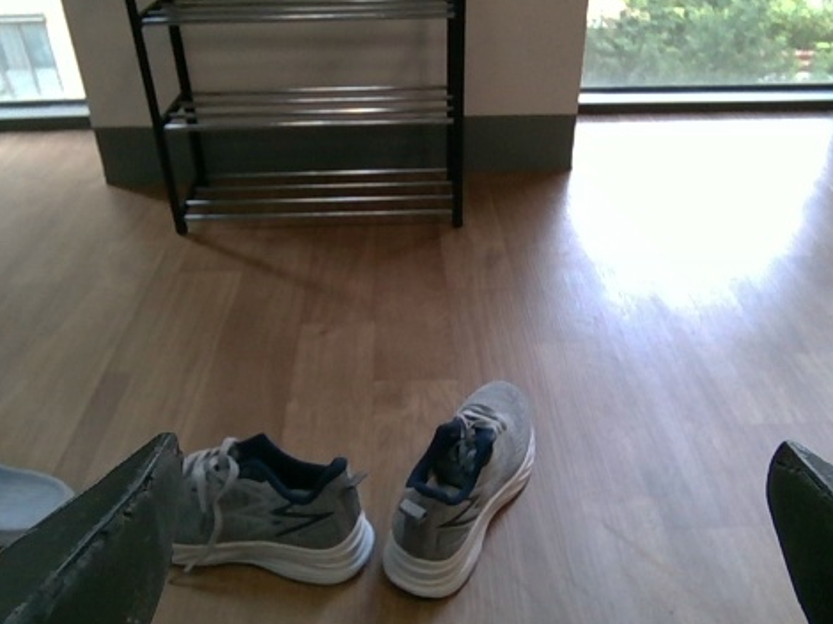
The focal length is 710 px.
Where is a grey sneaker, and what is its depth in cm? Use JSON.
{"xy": [475, 465], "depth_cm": 64.3}
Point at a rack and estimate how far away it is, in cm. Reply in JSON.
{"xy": [325, 190], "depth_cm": 137.0}
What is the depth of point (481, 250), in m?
1.17
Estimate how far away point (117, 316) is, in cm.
101.9
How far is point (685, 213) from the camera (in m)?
1.28
